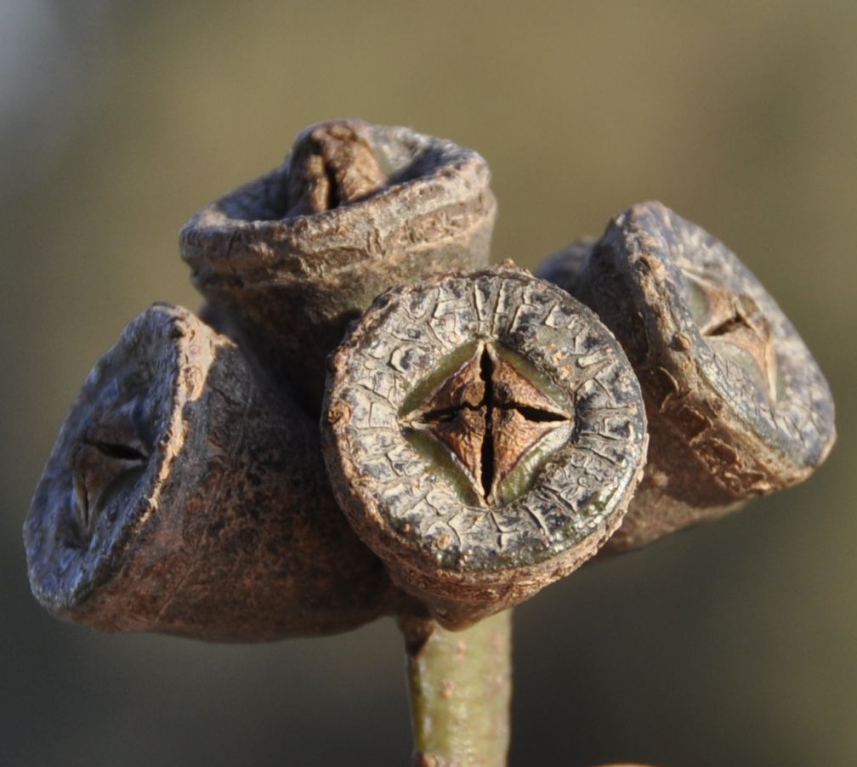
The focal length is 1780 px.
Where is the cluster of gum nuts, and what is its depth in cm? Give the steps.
Location: (408, 409)
Edge pixels: (42, 480), (797, 337)
Apparent size = √((797 - 42)² + (480 - 337)²) = 768 px
Actual size ≈ 2.9 cm
Depth = focal length · actual size / apparent size = 1780 · 2.9 / 768 = 6.7 cm
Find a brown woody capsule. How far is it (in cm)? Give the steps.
Location: (194, 500)
Edge pixels: (76, 402), (348, 628)
Apparent size = √((348 - 76)² + (628 - 402)²) = 354 px
Actual size ≈ 1.3 cm
Depth = focal length · actual size / apparent size = 1780 · 1.3 / 354 = 6.5 cm
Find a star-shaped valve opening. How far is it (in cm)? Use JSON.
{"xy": [490, 423], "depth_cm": 6.2}
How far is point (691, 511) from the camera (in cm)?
7.2
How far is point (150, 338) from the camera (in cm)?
6.8
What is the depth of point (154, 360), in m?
0.067
